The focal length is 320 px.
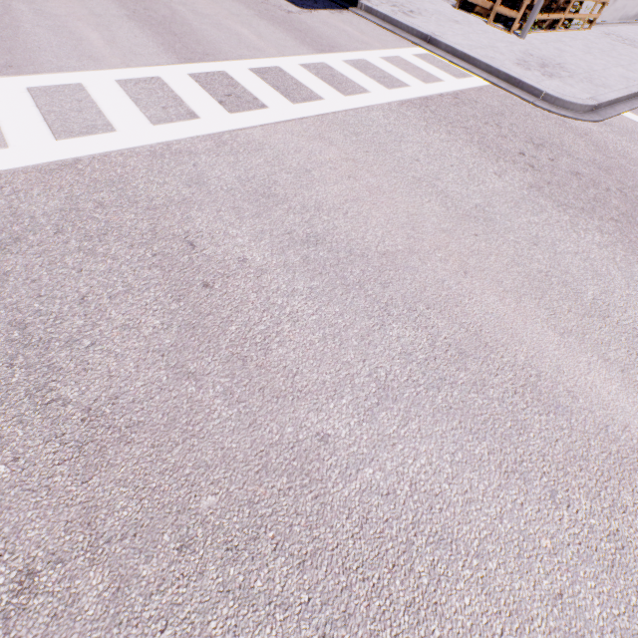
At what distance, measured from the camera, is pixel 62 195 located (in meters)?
4.04

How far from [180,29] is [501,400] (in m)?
10.9

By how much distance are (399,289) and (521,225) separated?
2848 millimetres

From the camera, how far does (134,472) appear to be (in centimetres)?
244

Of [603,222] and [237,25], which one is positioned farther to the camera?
[237,25]

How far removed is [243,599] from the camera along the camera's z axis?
2.11m

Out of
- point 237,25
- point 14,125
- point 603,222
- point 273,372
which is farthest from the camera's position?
point 237,25

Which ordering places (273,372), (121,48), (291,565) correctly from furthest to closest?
(121,48) > (273,372) > (291,565)

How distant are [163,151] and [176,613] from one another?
5.53m

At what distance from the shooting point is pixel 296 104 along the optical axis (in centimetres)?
657

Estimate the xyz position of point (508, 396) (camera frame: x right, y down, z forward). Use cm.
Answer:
(197, 80, 330)

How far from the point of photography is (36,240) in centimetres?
357

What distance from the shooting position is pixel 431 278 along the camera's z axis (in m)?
4.15

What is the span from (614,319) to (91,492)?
6.01 m

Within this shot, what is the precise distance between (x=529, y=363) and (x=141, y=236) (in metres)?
4.76

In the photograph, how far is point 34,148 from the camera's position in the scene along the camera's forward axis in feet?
14.8

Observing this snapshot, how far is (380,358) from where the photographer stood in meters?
3.34

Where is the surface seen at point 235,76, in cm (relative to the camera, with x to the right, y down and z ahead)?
(-181, -527, 693)

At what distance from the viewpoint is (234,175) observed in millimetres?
4820

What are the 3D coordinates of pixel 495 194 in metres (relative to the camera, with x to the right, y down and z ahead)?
(3.12, -2.19, 5.62)

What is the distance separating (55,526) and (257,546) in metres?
1.39

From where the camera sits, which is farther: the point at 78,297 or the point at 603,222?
the point at 603,222

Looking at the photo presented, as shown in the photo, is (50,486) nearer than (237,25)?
Yes
